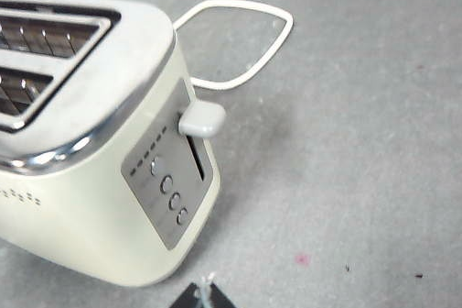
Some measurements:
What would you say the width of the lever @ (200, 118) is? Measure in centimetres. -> ~2.8 cm.
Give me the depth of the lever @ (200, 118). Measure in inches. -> ~11.0 in.
